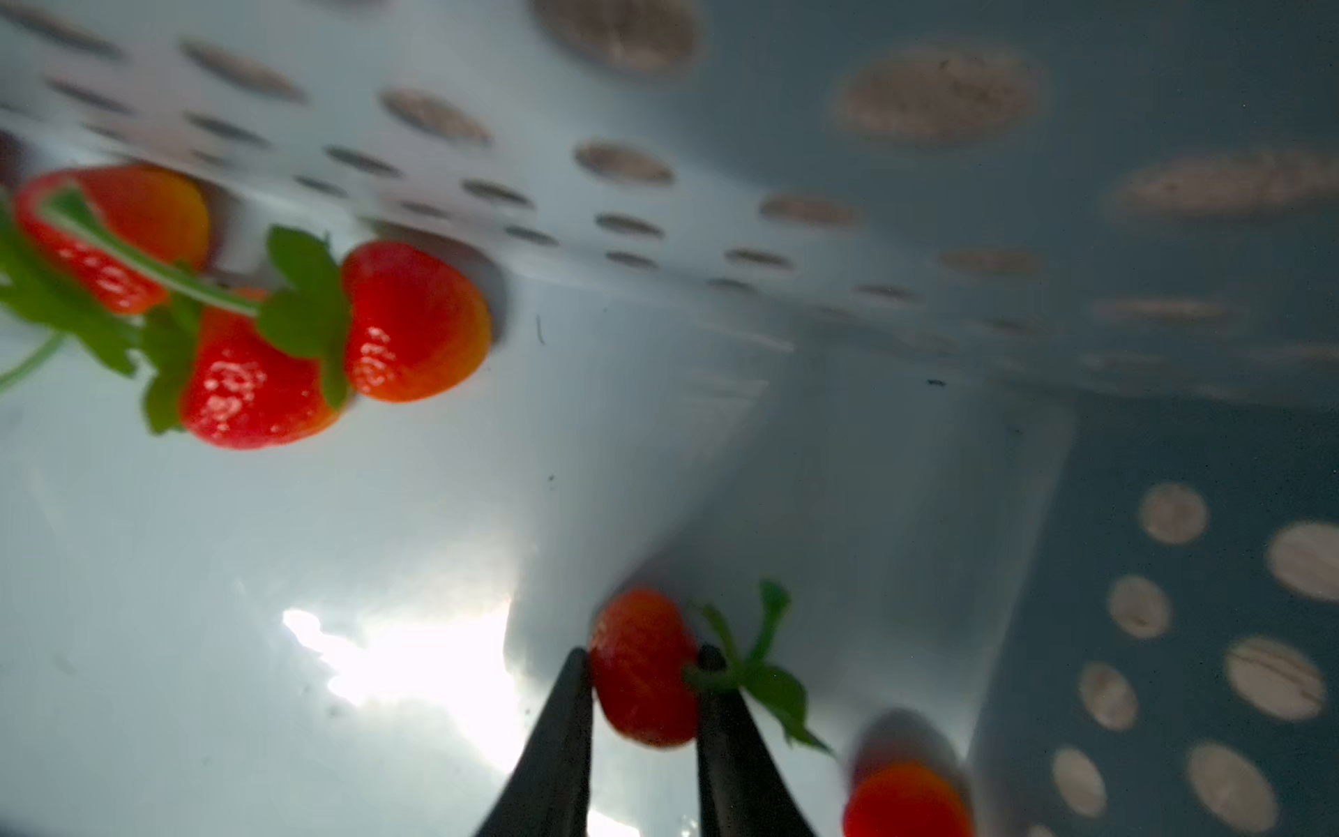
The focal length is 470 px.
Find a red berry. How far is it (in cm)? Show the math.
Position in the image: (644, 646)
Edge pixels: (591, 668), (683, 667)
Size in pixels = √((683 − 591)² + (668 − 667)²) = 92 px
True size ≈ 1.7 cm
Depth = focal length × true size ÷ size in pixels = 470 × 1.7 ÷ 92 = 8.7 cm
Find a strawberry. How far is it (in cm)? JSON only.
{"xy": [420, 335], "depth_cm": 7.4}
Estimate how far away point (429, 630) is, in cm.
9.6
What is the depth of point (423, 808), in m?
0.101
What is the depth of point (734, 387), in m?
0.090
